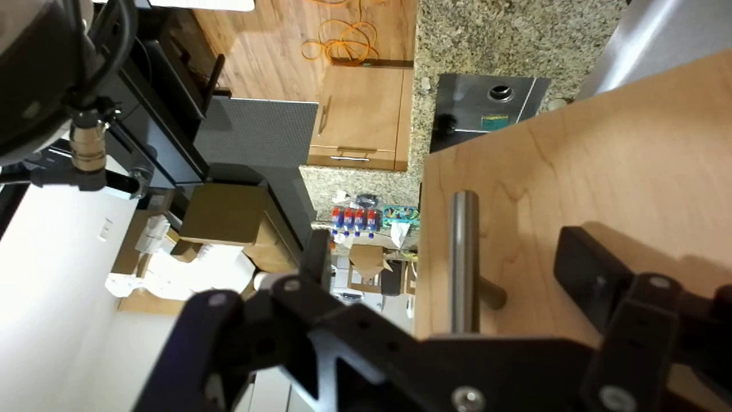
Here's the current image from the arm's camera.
Determine the additional camera distance of point <2, 377> over point <701, 18>. In m, please.
2.03 metres
Camera-to-point <214, 65> range in m?
3.17 metres
Quick one: depth of point <305, 130> in m?
3.82 metres
How far off is point <372, 354> from whoever took this picture in m?
0.08 metres
I'm trying to figure out how much farther back point <214, 237> is than point <458, 82>. Any idea in m?
2.76 metres
Distance, point <458, 82> to point <372, 354> in m?
1.92 metres
